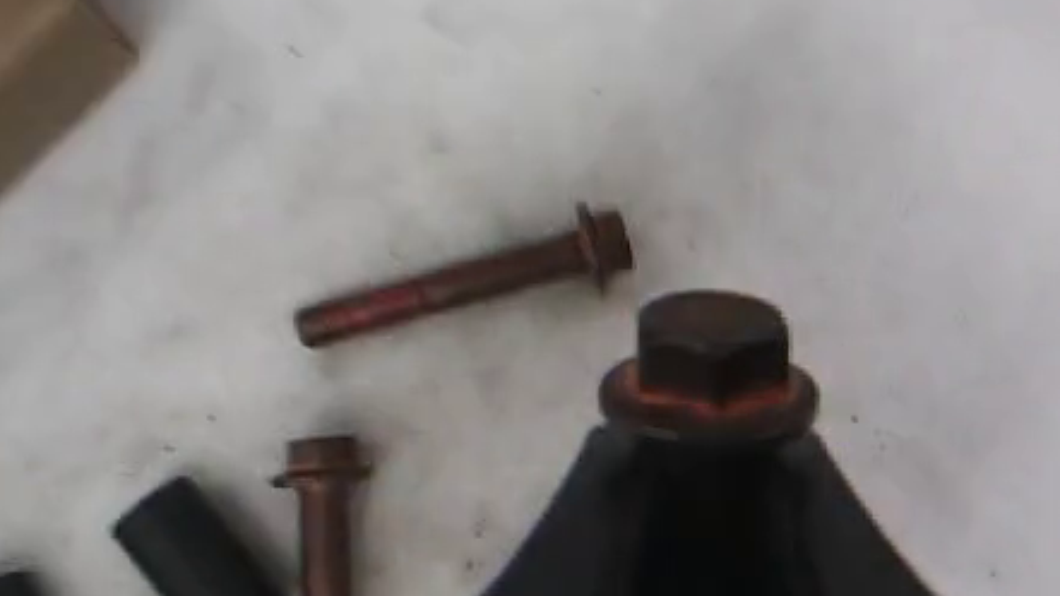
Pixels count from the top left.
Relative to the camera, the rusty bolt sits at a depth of 10 centimeters.
